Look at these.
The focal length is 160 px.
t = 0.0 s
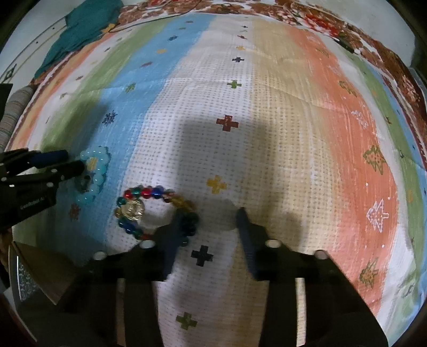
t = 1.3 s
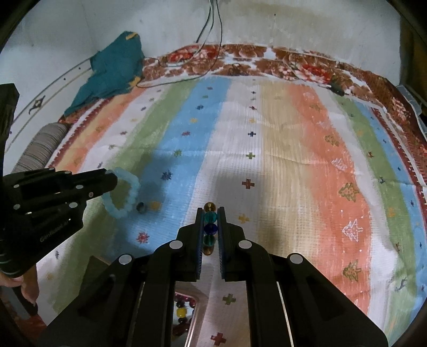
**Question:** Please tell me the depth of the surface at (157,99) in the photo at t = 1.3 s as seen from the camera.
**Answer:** 48.2 centimeters.

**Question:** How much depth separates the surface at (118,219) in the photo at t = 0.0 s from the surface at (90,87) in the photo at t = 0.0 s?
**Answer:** 7.7 centimeters.

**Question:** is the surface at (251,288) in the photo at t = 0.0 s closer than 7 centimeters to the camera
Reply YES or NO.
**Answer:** NO.

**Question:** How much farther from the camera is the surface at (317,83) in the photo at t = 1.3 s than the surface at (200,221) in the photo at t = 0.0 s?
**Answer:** 36.8 centimeters.

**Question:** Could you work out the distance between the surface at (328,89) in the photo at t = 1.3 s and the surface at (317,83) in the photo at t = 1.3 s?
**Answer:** 5.0 centimeters.

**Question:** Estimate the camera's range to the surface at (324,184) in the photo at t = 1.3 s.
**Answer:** 23.5 centimeters.

